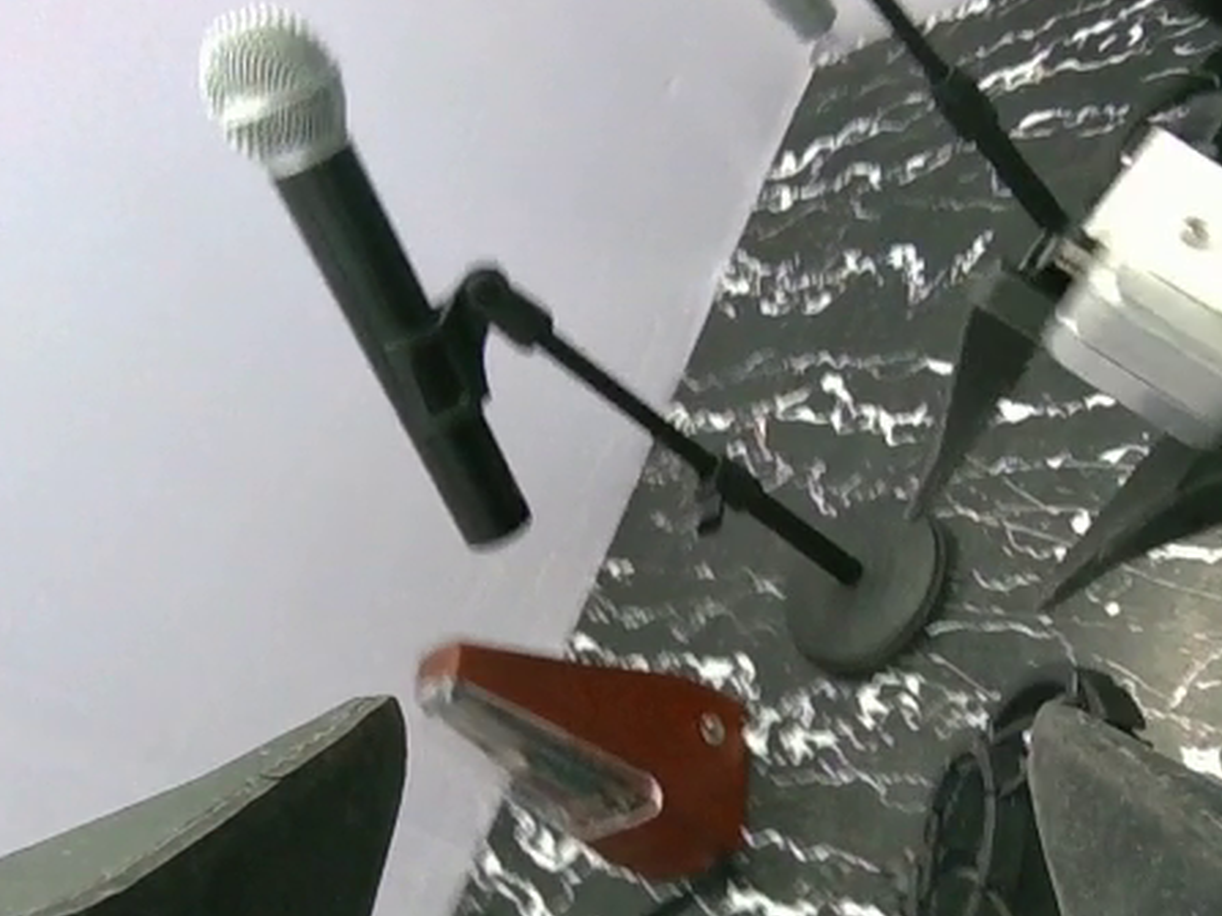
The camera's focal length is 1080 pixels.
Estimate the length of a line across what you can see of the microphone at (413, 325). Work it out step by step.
True size ≈ 23.3 cm
Endpoints: (227, 14), (528, 515)
Apparent size = √((528 − 227)² + (515 − 14)²) = 584 px
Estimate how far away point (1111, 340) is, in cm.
21.4
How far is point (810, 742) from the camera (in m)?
0.634
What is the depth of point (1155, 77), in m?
0.671
